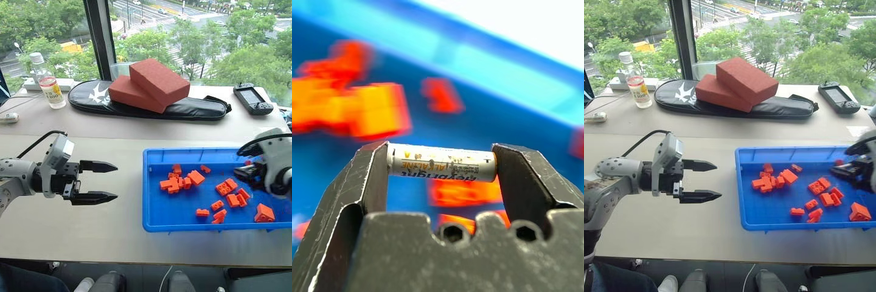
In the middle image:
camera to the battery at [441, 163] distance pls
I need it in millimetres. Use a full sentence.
From the look of it, the battery at [441, 163] is 106 millimetres from the camera.

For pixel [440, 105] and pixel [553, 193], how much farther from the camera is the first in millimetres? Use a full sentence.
Along the depth axis, pixel [440, 105] lies beyond pixel [553, 193] by 147 millimetres.

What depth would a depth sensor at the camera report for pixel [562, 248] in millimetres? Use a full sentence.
Pixel [562, 248] is at a depth of 52 millimetres.

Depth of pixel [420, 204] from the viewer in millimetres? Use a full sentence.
The distance between the camera and pixel [420, 204] comes out to 181 millimetres.

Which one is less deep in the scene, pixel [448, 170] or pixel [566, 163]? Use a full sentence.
Of pixel [448, 170] and pixel [566, 163], nearest the camera position is pixel [448, 170].

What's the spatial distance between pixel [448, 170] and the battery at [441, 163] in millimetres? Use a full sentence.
A straight line from pixel [448, 170] to the battery at [441, 163] would be 5 millimetres long.

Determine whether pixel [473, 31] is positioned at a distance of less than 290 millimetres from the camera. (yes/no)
Yes

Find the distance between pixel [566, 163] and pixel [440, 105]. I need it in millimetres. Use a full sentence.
The direct distance between pixel [566, 163] and pixel [440, 105] works out to 128 millimetres.

